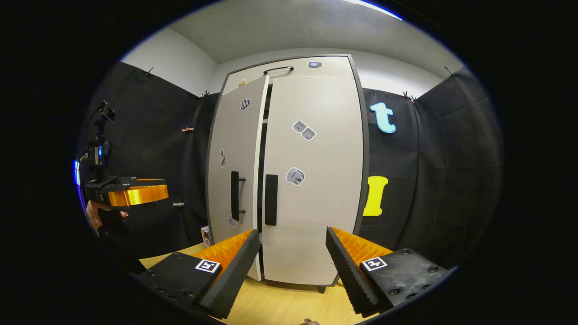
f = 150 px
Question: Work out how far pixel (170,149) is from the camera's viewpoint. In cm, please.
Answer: 84.3 cm

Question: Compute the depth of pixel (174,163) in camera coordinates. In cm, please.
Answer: 89.5 cm

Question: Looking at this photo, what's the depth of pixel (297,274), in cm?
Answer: 36.6 cm

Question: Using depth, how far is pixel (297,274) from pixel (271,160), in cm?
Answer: 44.9 cm

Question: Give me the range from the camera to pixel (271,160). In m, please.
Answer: 0.385 m

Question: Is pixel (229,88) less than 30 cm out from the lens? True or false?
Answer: False

